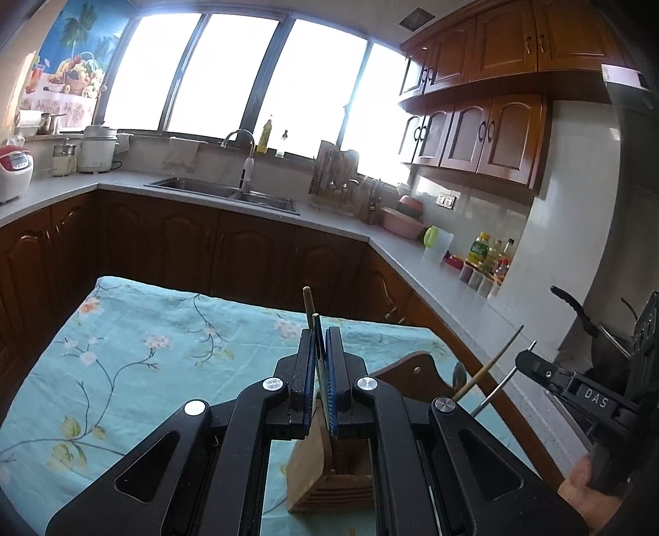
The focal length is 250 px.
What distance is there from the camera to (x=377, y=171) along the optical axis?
1788 millimetres

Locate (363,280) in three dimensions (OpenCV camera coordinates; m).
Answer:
(0.222, 0.048, 1.222)

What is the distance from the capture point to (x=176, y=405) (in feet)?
0.802

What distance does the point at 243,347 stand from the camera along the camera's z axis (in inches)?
15.11

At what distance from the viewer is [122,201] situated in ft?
3.023

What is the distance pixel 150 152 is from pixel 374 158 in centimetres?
162.5

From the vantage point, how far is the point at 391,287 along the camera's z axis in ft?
3.209

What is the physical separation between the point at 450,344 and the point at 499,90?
106.0cm

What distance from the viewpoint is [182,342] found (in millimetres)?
344

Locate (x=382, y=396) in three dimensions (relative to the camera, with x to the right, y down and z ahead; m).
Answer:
(0.020, 0.039, 0.071)

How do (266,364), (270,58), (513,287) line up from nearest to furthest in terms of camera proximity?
(266,364)
(513,287)
(270,58)

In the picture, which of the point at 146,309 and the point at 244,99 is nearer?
the point at 146,309

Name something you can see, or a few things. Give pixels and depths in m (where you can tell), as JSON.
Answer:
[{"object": "wooden utensil holder", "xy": [329, 474], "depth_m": 0.128}, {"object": "brown chopstick", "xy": [307, 303]}, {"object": "spoon", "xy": [458, 373]}, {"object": "wooden board", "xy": [416, 373], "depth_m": 0.184}, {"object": "turquoise floral cloth", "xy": [136, 355], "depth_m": 0.281}]

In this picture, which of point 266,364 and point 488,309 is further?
point 488,309

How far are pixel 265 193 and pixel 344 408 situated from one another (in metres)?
1.613

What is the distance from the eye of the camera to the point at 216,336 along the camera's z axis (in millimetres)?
383

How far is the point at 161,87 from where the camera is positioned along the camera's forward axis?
1245mm

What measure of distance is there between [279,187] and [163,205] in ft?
2.577
